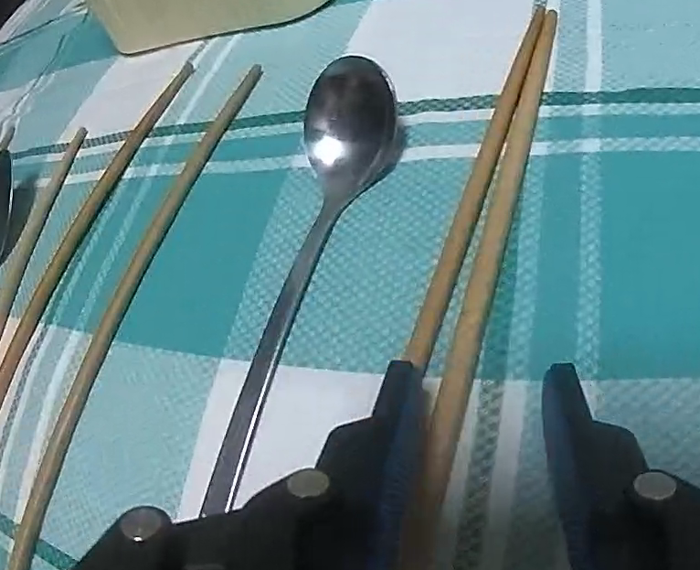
Q: In terms of distance to the camera, which is greater: the spot at [325, 283] or the spot at [229, 63]? Answer in a sentence.
A: Ranking the spot at [325, 283] and the spot at [229, 63] by depth, the farther comes out as the spot at [229, 63].
Q: Which is closer to where the photo was taken from, the spot at [429, 187] or the spot at [124, 119]? Answer in a sentence.
A: In the depth comparison of the spot at [429, 187] and the spot at [124, 119], the closer one is the spot at [429, 187].
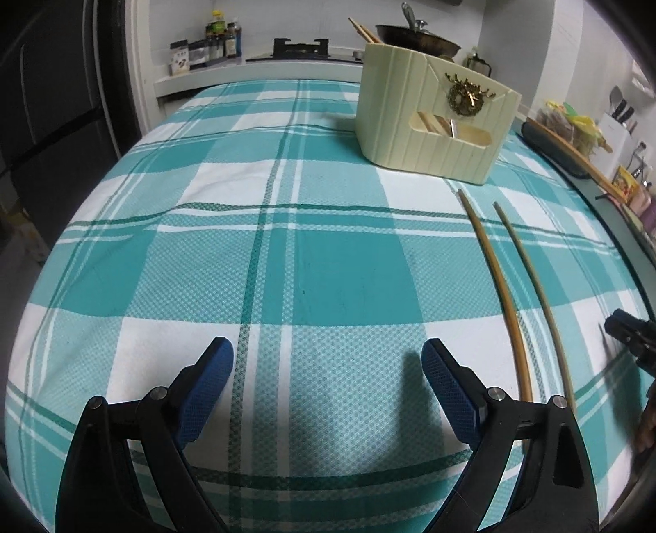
Q: In terms of distance to the camera, which is greater: the spot at [206, 274] or the spot at [355, 143]? Answer in a sentence.
A: Ranking the spot at [206, 274] and the spot at [355, 143] by depth, the farther comes out as the spot at [355, 143].
Q: Which is closer to where the photo was taken from, the spot at [328, 431] or the spot at [263, 241]? Answer in a sentence.
A: In the depth comparison of the spot at [328, 431] and the spot at [263, 241], the closer one is the spot at [328, 431].
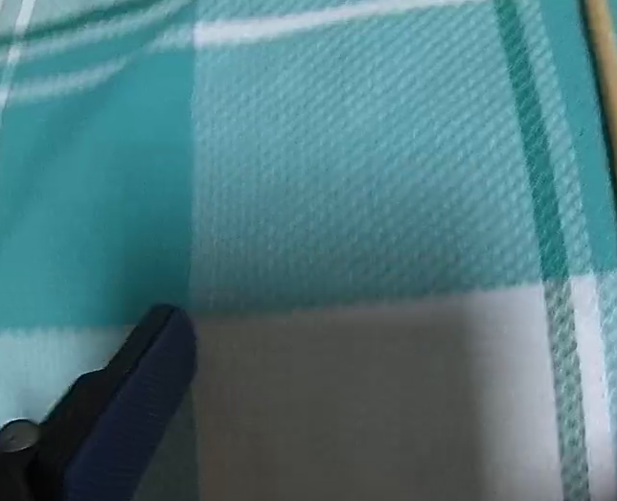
Q: In terms of distance to the camera, which is greater: the spot at [469, 285] or the spot at [36, 389]? Answer in a sentence.
A: Ranking the spot at [469, 285] and the spot at [36, 389] by depth, the farther comes out as the spot at [36, 389].
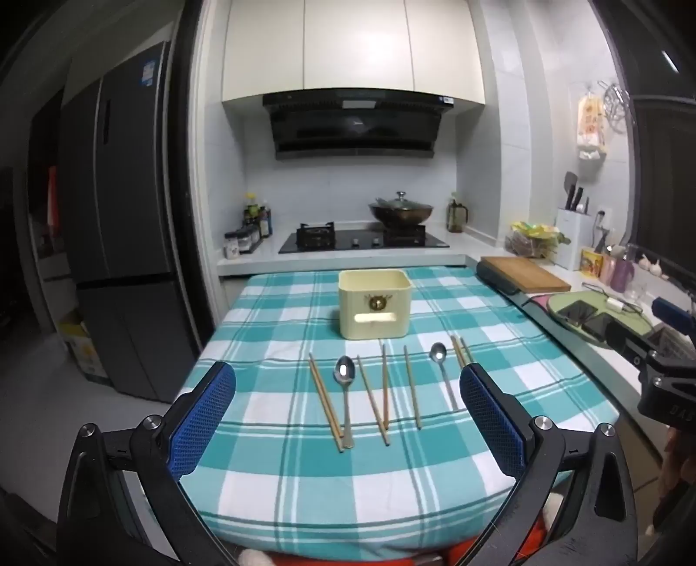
Q: In terms of distance to the camera, which is greater: the spot at [337, 457] or the spot at [311, 188]? Answer in a sentence.
A: Ranking the spot at [337, 457] and the spot at [311, 188] by depth, the farther comes out as the spot at [311, 188].
